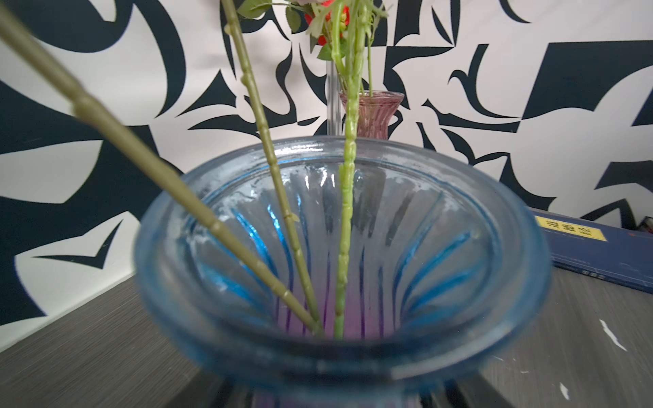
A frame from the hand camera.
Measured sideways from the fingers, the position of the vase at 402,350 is 16 mm to the right.
